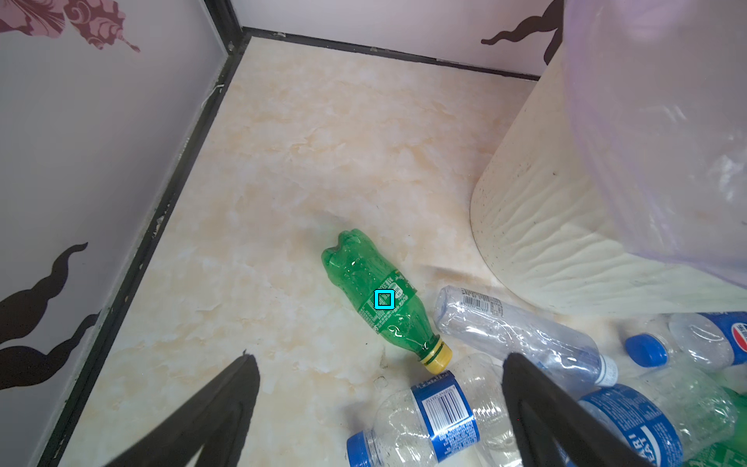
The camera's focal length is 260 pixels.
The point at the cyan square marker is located 16.3 centimetres from the end effector's fingertips.
